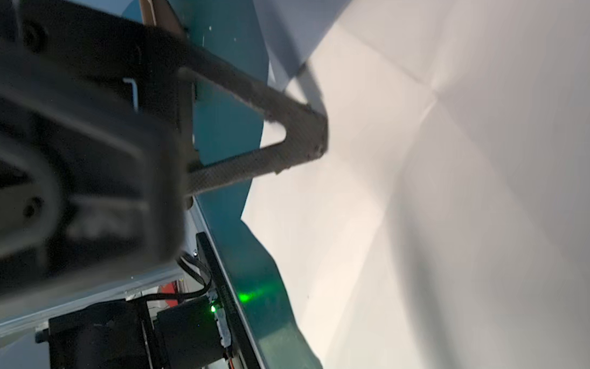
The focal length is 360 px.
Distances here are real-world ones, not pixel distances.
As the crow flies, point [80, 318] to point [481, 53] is 0.35 m.
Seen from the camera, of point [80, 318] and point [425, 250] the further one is point [80, 318].
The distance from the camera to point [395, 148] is 0.10 m.
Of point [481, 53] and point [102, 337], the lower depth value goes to point [481, 53].
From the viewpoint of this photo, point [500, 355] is 0.08 m away.
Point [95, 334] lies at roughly 0.31 m from the camera.
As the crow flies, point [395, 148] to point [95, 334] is 0.32 m.
